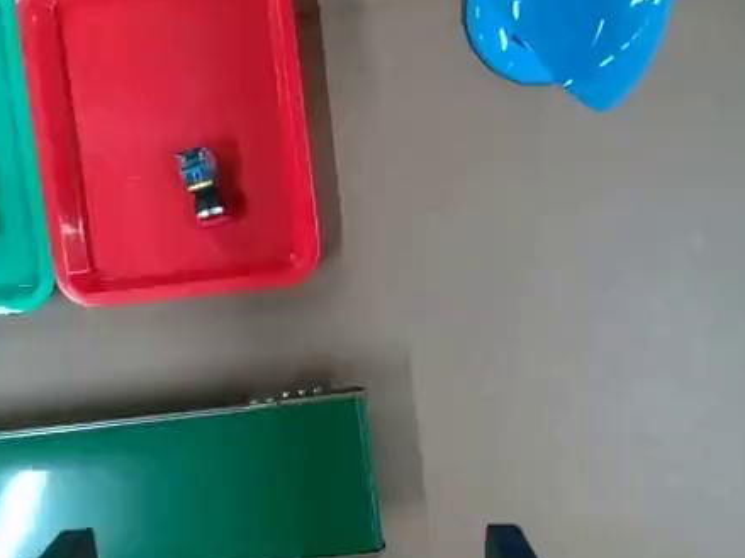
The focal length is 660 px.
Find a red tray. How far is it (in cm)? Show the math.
Position in the image: (163, 46)
Endpoints: (37, 135), (302, 105)
Size in pixels = sqrt((302 - 37)^2 + (135 - 105)^2) = 267 px
Actual size ≈ 25.9 cm
Depth = focal length * actual size / size in pixels = 660 * 25.9 / 267 = 64.0 cm
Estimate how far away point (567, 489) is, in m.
0.680
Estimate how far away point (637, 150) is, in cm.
64.6
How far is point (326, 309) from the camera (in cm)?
67.0
